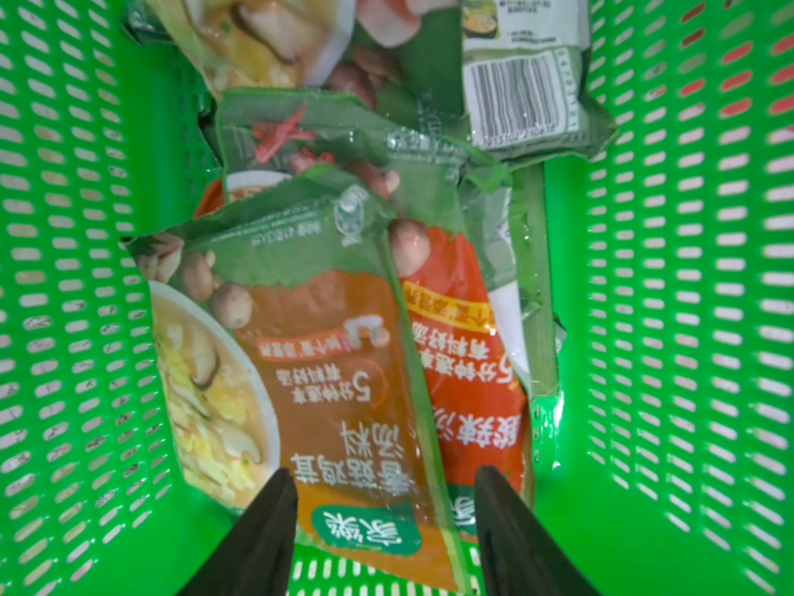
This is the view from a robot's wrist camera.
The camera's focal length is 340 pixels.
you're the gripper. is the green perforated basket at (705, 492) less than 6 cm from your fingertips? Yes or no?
no
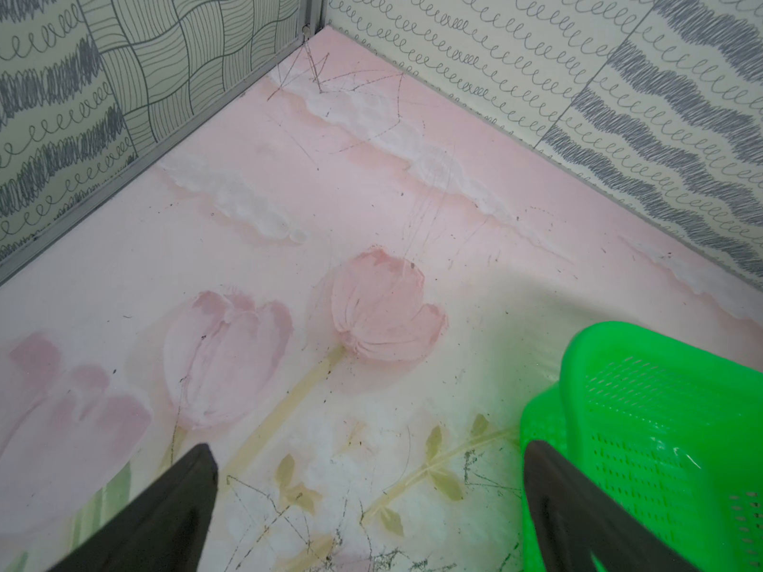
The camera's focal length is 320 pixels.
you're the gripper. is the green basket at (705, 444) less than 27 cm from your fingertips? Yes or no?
no
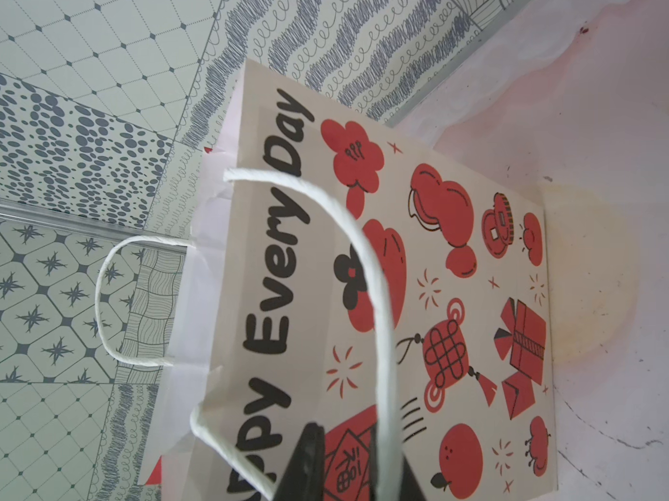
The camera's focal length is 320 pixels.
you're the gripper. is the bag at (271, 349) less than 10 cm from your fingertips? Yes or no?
yes
